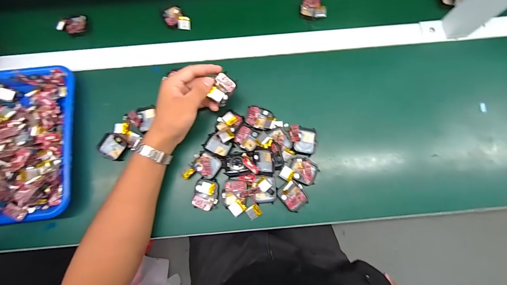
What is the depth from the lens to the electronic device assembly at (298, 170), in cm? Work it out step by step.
Edges: (281, 169), (313, 183)
True size across the line of sight ~ 5.7 cm
Size in the image = sqrt((313 - 281)**2 + (183 - 169)**2) = 35 px
Focal length ~ 240 px
Distance from the camera = focal length * true size / size in the image = 240 * 5.7 / 35 = 39.1 cm
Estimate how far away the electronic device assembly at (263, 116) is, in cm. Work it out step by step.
Edges: (246, 114), (282, 124)
True size across the line of sight ~ 6.3 cm
Size in the image = sqrt((282 - 246)**2 + (124 - 114)**2) = 37 px
Distance from the camera = focal length * true size / size in the image = 240 * 6.3 / 37 = 40.9 cm
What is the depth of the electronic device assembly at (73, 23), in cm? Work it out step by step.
Edges: (55, 29), (87, 22)
True size across the line of sight ~ 6.0 cm
Size in the image = sqrt((87 - 55)**2 + (29 - 22)**2) = 33 px
Distance from the camera = focal length * true size / size in the image = 240 * 6.0 / 33 = 43.6 cm
